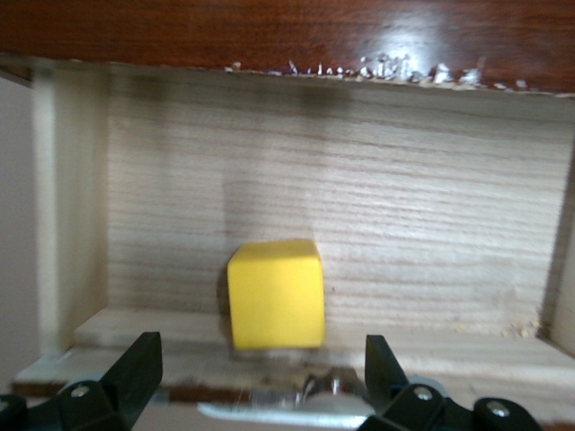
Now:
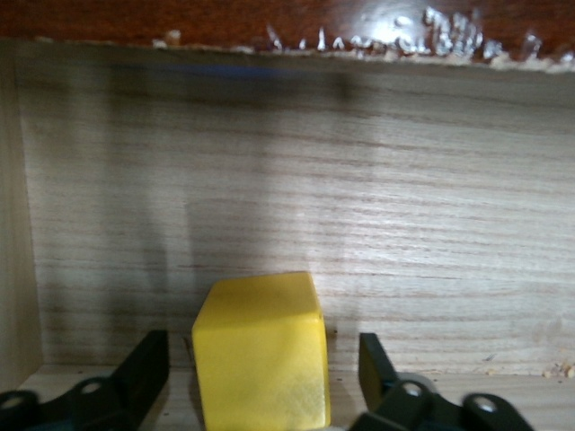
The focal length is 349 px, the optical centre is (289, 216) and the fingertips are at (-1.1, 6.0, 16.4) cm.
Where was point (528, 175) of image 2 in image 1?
[485, 170]
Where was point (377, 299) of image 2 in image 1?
[366, 264]
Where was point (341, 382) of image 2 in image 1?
[337, 328]
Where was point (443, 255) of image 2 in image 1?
[418, 231]
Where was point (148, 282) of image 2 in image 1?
[191, 243]
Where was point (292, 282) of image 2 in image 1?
[300, 243]
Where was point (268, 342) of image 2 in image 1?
[281, 275]
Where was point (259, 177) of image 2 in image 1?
[278, 165]
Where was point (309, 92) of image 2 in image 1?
[316, 103]
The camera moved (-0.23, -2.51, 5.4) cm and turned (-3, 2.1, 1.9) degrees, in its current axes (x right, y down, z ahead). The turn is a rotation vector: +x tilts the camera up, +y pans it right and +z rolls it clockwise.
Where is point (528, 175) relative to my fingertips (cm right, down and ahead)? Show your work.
In image 1: (485, 170)
Lens distortion: small
Without the rotation = (485, 170) rotated by (3, -2.1, -1.9) degrees = (468, 146)
Disparity in x = 468 - 528 = -60 px
Pixels from centre = 468 - 289 = 179 px
Depth = (focal length * move right - pixels from centre * move ahead) / disparity = (349 * (-0.23) - 179 * 5.4) / (-60) = (-80.27 - 966.6) / (-60) = -1046.87 / (-60) = 17.4 cm
Right of the camera = (x - centre x) * depth / focal length = (528 - 289) * 17.4 / 349 = 11.9 cm
Down from the camera = (y - centre y) * depth / focal length = (175 - 216) * 17.4 / 349 = -2.0 cm
Offset = (right, down, depth) - fingertips = (11.9, -2.0, 17.4) - (-1.1, 6.0, 16.4) = (13.0, -8.0, 1.0) cm
Between the fingers? no
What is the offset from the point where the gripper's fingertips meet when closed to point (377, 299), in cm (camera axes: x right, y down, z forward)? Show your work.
In image 1: (366, 264)
Lens distortion: small
Without the rotation = (366, 264) rotated by (3, -2.1, -1.9) degrees = (354, 243)
Disparity in y = 243 - 299 = -56 px
Pixels from centre = 243 - 216 = 27 px
Depth = (focal length * move down - pixels from centre * move ahead) / disparity = (349 * (-2.51) - 27 * 5.4) / (-56) = (-875.99 - 145.8) / (-56) = -1021.79 / (-56) = 18.2 cm
Right of the camera = (x - centre x) * depth / focal length = (377 - 289) * 18.2 / 349 = 4.6 cm
Down from the camera = (y - centre y) * depth / focal length = (299 - 216) * 18.2 / 349 = 4.3 cm
Offset = (right, down, depth) - fingertips = (4.6, 4.3, 18.2) - (-1.1, 6.0, 16.4) = (5.7, -1.7, 1.8) cm
Between the fingers? no
